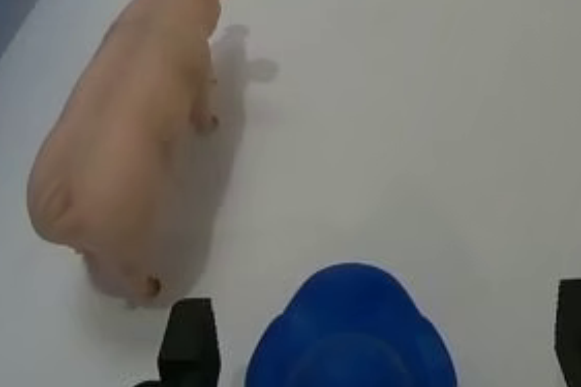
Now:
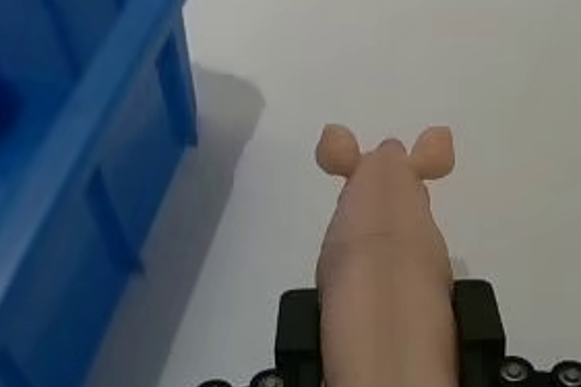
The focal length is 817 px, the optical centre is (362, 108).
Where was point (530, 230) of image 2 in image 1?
[321, 4]
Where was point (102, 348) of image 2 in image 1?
out of view
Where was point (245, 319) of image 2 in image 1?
[54, 61]
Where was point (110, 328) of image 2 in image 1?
out of view
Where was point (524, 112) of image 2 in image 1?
out of view
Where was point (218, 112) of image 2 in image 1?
out of view
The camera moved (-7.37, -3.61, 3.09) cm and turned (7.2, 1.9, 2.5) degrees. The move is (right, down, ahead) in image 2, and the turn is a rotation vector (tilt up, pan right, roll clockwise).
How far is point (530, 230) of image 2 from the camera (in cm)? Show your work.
Match in image 1: (321, 4)
Lens distortion: small
Without the rotation = (321, 4) rotated by (-7.2, -1.9, -2.5) degrees = (292, 110)
Disparity in x = 292 - 530 = -238 px
Pixels from centre = 292 - 362 = -70 px
Depth = (focal length * move right - pixels from centre * move ahead) / disparity = (817 * (-7.37) - (-70) * 3.09) / (-238) = (-6021.29 - (-216.3)) / (-238) = -5804.99 / (-238) = 24.4 cm
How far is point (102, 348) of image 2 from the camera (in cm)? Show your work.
Match in image 1: out of view, so can't triangulate
Depth by eye ≈ 21.4 cm
